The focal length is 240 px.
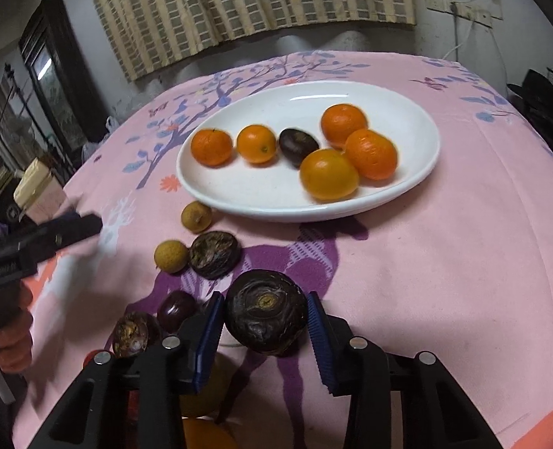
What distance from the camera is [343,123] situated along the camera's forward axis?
0.188 metres

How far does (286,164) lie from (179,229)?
11.2 cm

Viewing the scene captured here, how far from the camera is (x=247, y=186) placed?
0.205m

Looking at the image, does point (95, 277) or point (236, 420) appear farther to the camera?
point (95, 277)

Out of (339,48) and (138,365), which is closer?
(138,365)

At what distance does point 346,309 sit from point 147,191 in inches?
9.88

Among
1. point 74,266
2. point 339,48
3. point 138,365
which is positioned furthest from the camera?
point 339,48

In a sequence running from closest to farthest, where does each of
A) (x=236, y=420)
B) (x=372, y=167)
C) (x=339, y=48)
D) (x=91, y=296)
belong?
(x=236, y=420)
(x=372, y=167)
(x=91, y=296)
(x=339, y=48)

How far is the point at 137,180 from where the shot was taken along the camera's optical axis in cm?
28.3

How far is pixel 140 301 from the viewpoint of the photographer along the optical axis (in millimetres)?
159

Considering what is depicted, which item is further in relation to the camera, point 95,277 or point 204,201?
point 95,277

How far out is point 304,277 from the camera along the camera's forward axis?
0.143m

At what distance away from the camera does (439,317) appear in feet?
0.337

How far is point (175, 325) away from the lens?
0.400 feet

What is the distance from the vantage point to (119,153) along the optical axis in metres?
0.384

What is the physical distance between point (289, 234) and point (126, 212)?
0.659 feet

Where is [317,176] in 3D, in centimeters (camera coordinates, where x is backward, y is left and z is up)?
(-14.9, -2.6, 3.1)

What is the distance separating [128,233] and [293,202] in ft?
0.571

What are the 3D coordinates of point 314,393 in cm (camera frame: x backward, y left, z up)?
(-9.8, -2.0, -8.5)

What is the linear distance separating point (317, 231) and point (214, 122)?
0.202 metres

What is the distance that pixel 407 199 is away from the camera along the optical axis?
0.160 meters

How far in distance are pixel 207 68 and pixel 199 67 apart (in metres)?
0.042

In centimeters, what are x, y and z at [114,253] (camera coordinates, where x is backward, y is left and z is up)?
(-20.3, 16.6, -2.7)
